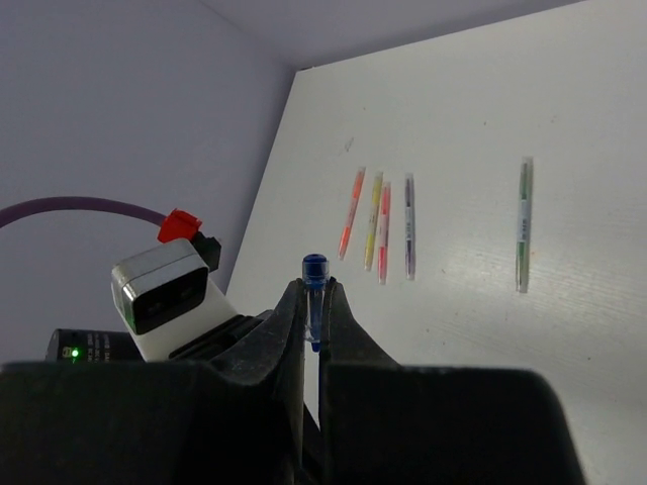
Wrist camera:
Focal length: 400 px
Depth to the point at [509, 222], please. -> Approximately 44.9 cm.
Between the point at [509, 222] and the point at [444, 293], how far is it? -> Approximately 11.2 cm.
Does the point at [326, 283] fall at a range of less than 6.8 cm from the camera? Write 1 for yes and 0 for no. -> 0
